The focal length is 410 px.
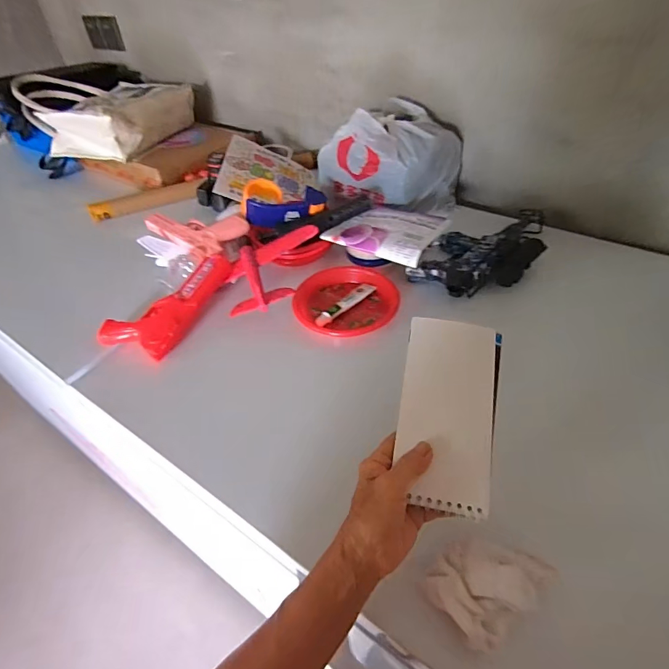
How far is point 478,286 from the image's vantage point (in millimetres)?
640

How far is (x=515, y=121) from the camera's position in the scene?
0.787 m

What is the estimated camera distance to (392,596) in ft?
1.222

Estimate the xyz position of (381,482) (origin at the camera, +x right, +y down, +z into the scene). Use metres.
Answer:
(0.038, 0.120, 0.335)

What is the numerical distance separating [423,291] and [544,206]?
35.6 cm

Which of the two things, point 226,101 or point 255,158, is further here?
point 226,101

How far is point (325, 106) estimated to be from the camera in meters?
1.006

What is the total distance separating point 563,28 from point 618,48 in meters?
0.094

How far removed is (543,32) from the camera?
2.295 ft

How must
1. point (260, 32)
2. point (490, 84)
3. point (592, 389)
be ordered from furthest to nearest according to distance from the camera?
point (260, 32) > point (490, 84) > point (592, 389)

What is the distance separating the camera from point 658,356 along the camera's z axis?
0.461 metres

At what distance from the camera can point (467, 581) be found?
354 mm

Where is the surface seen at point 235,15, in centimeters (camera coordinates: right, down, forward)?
(-24.3, -78.5, 101.5)

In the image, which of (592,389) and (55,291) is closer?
(592,389)

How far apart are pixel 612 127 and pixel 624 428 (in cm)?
52.4

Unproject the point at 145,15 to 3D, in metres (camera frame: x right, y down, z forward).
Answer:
(-0.606, -1.020, 1.319)

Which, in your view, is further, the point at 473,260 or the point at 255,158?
the point at 255,158

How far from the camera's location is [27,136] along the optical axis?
1190 mm

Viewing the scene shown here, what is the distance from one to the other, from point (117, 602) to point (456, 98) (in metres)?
1.881

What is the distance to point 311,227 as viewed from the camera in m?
0.683

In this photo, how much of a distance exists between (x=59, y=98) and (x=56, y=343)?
42.37 inches

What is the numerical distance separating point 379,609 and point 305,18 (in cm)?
111.4

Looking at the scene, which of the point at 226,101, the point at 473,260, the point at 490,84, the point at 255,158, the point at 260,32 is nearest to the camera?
the point at 473,260
